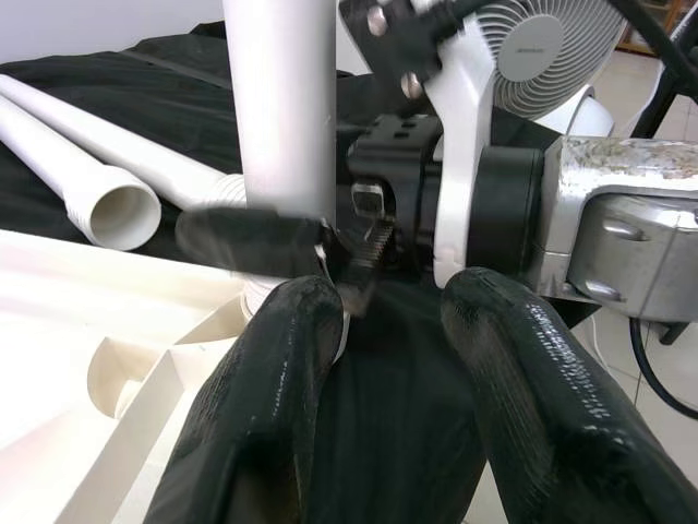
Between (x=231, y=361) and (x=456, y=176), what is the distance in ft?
0.32

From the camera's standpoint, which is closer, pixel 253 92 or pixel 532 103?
pixel 253 92

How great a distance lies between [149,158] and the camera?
0.32 m

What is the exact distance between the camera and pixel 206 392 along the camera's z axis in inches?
2.53

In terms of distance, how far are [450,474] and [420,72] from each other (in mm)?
166

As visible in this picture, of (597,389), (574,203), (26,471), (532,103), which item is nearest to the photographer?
(597,389)

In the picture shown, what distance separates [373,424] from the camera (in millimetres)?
211

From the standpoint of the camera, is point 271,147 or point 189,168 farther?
point 189,168

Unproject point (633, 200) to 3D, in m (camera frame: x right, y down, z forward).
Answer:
(0.075, -0.017, 0.118)

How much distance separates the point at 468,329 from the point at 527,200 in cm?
6.7

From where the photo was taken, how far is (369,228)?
0.546 ft

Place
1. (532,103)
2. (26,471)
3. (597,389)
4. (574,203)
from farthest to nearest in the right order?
(532,103)
(26,471)
(574,203)
(597,389)

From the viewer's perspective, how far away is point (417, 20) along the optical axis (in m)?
0.12

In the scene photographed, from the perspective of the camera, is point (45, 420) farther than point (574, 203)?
Yes

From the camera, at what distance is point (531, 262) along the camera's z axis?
0.14 metres

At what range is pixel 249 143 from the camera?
0.15 metres

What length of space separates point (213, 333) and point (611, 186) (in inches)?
6.48

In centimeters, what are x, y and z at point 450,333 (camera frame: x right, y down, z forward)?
(2.1, 1.6, 9.7)

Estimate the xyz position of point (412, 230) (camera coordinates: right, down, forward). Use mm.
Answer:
(20, -11, 155)

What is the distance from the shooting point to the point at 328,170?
0.16 meters

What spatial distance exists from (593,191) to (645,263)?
0.078ft

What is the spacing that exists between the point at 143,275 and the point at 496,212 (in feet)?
0.57

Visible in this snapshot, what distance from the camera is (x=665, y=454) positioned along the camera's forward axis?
5.6 cm
